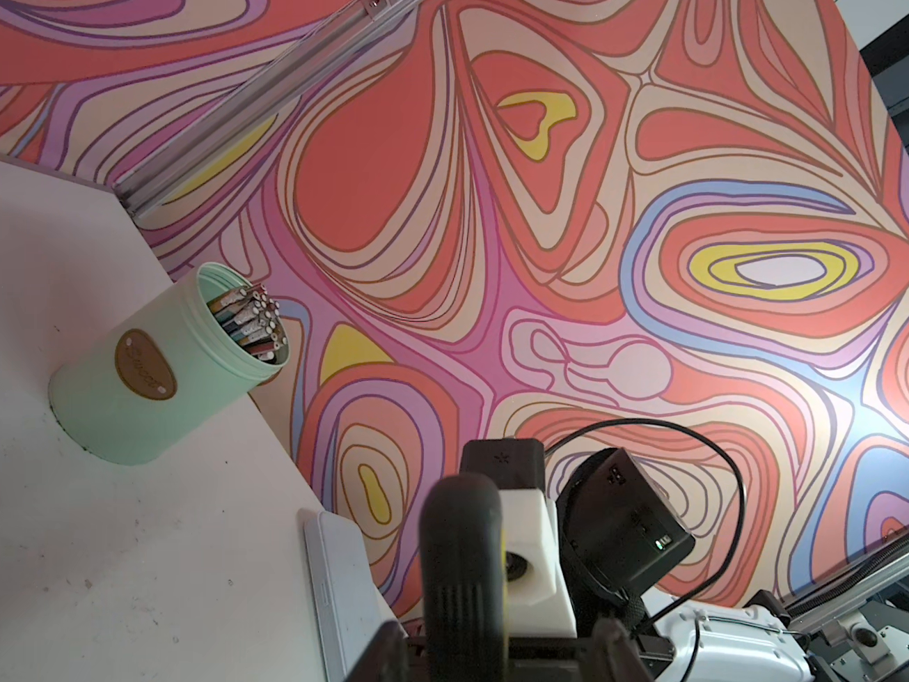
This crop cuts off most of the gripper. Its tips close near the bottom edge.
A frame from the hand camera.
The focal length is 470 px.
### Would a move to the left bring the gripper in line with the mint-green cup? (yes/no)
yes

### how far till the fingertips are even with the mint-green cup
Round it.
28 cm

